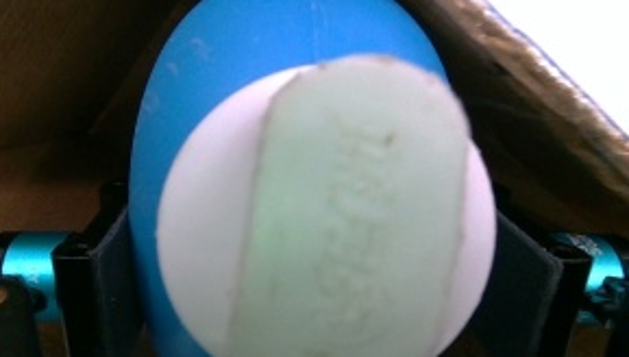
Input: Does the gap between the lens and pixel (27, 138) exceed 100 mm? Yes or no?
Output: Yes.
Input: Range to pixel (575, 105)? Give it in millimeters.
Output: 75 mm.
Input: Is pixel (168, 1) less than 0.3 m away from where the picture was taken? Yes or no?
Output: Yes.
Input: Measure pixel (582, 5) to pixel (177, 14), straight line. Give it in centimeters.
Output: 18.9 cm.
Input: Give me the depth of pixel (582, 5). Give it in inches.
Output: 9.5 in.
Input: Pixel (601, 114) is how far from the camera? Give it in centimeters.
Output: 7.5 cm.
